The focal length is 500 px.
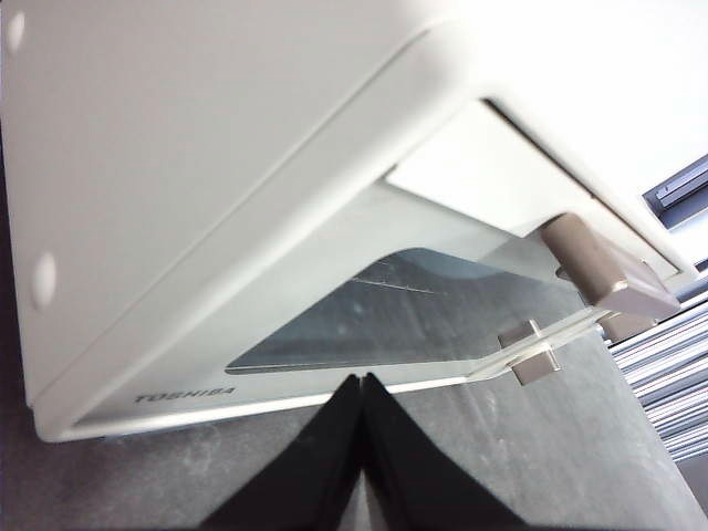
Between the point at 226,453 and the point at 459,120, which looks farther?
the point at 226,453

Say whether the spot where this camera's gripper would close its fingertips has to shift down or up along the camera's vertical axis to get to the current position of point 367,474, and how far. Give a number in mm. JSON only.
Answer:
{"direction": "down", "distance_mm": 21}

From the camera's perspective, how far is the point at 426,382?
355mm

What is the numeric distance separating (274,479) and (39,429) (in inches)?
5.01

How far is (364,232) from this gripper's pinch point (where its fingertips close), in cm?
3.8

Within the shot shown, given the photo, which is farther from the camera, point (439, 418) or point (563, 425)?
point (563, 425)

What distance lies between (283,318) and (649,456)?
84.7cm

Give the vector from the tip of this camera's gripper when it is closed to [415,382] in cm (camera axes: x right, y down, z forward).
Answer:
(3.5, 5.0, 21.9)

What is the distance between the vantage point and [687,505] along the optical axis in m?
0.804

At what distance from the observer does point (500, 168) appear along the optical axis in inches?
4.34

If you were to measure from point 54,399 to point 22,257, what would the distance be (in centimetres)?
5.9

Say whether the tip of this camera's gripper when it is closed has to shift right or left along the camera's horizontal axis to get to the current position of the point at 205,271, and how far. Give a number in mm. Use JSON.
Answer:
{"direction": "left", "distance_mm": 37}

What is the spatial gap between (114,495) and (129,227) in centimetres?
12.4

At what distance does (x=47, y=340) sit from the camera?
0.531ft

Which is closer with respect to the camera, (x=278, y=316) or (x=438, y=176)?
(x=438, y=176)

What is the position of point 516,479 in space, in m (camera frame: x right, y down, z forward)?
(0.135, 0.187, 0.442)

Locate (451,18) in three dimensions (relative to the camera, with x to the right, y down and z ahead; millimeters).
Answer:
(15, -41, 84)

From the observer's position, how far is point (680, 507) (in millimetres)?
768

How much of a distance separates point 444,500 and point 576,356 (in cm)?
79.7

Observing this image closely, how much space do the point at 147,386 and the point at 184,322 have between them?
0.047m

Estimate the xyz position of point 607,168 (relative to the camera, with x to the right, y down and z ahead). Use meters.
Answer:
(0.068, -0.027, 0.140)

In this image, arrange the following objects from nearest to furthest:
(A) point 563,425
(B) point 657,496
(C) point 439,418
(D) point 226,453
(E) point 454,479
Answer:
(E) point 454,479 < (D) point 226,453 < (C) point 439,418 < (A) point 563,425 < (B) point 657,496

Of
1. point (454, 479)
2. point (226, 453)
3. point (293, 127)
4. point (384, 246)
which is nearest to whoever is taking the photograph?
point (454, 479)

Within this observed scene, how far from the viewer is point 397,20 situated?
88 mm

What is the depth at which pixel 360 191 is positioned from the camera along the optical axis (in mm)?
100

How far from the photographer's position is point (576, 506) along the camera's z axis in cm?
50.4

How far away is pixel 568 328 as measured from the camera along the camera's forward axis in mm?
356
